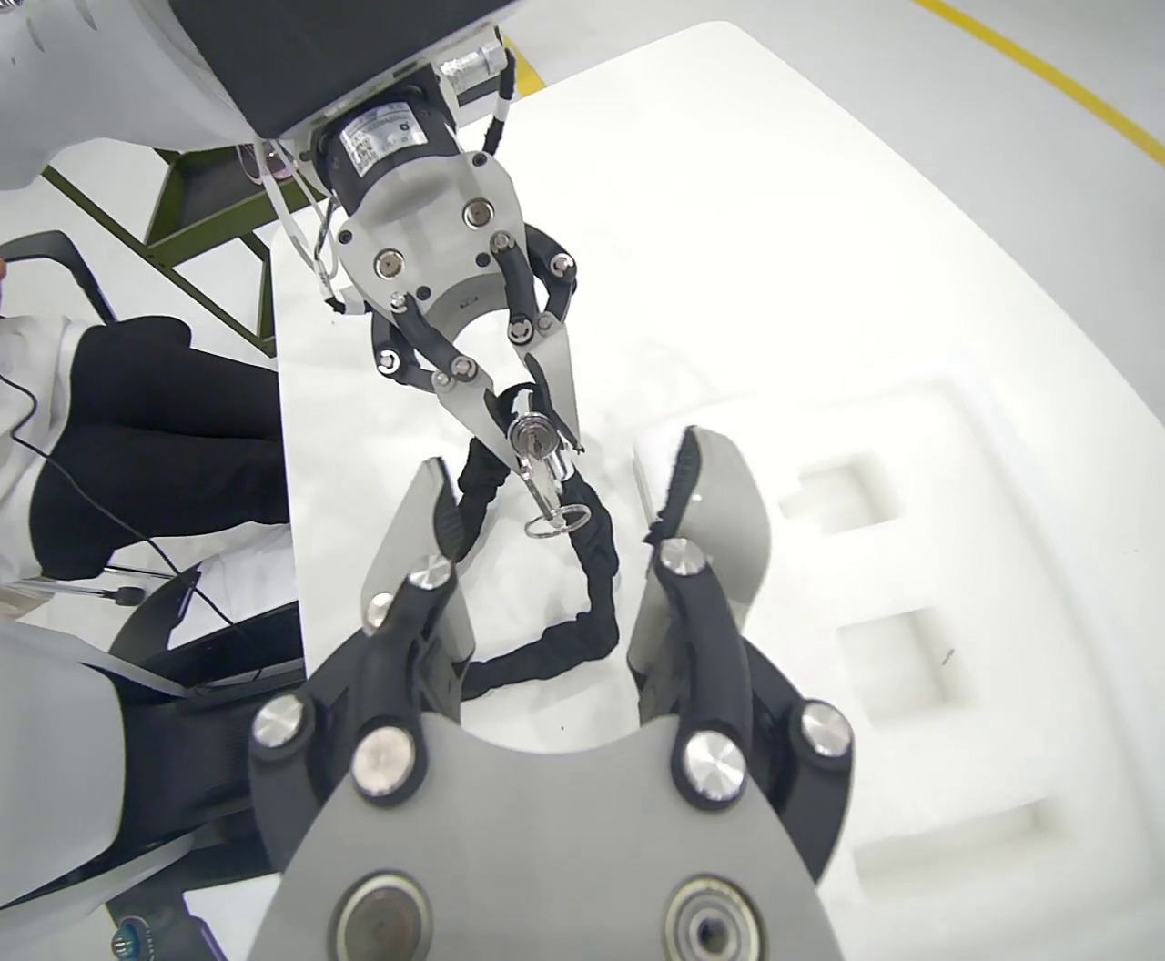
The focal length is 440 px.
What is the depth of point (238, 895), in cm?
47.3
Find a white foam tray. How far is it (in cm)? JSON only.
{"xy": [928, 599], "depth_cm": 21.9}
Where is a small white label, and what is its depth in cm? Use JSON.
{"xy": [390, 128], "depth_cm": 14.9}
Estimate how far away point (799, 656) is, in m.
0.224
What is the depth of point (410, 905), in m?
0.046
